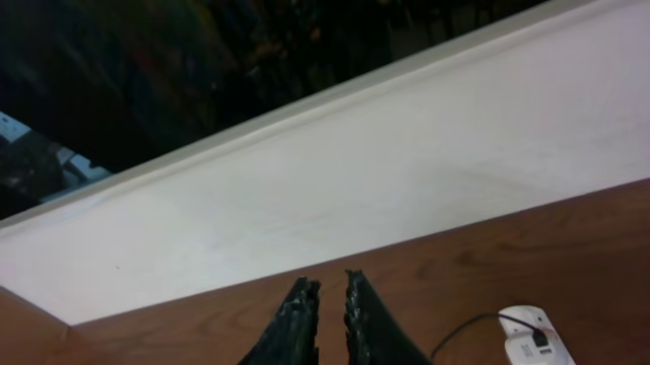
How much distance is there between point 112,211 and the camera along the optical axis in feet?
2.295

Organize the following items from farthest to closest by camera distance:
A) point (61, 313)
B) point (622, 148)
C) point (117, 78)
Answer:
point (117, 78)
point (61, 313)
point (622, 148)

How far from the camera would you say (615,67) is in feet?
1.657

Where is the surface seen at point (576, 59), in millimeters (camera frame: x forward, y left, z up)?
(497, -388, 186)

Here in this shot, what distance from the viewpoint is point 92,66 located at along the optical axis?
4.023ft

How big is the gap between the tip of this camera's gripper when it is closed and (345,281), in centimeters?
66.3

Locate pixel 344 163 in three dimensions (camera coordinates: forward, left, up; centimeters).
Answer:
(61.4, -4.3, 3.2)

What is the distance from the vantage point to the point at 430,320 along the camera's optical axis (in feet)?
1.942

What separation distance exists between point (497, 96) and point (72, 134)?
0.891m

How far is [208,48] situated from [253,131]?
991 millimetres

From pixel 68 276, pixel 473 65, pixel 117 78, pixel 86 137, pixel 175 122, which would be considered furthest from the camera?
pixel 175 122

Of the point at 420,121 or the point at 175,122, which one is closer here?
the point at 420,121

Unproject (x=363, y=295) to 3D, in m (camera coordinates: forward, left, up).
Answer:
(0.079, -0.010, -0.027)

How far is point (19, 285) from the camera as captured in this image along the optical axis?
0.863m

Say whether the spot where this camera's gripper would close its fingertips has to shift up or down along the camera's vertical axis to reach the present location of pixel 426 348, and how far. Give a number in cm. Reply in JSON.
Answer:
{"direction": "down", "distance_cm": 25.2}

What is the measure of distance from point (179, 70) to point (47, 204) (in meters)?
0.874

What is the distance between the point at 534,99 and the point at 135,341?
1051mm

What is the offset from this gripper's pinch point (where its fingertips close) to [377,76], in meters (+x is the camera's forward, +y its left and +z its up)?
(0.436, -0.090, 0.204)

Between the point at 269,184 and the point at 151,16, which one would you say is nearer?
the point at 269,184

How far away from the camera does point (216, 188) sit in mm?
654

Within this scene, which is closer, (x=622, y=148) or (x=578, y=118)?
(x=578, y=118)

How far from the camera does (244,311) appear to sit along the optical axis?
782 mm

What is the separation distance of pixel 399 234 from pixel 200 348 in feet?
1.718

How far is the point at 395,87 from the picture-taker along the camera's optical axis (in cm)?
52.4

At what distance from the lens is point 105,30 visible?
1.259m

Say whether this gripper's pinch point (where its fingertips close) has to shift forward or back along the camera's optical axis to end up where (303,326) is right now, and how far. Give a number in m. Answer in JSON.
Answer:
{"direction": "back", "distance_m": 0.027}

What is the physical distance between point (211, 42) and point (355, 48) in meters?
0.599
